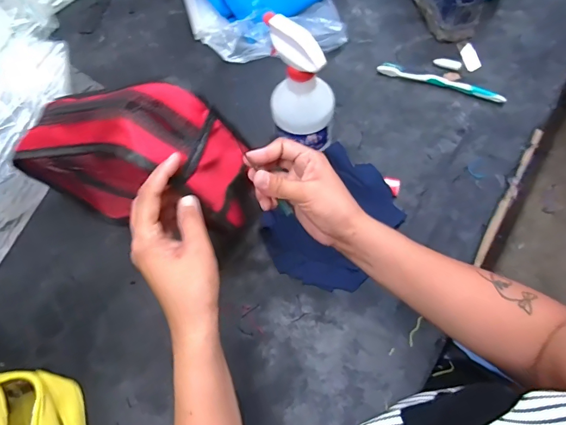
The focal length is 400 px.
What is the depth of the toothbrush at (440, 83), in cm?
58.5
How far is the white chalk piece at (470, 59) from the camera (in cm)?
60.8
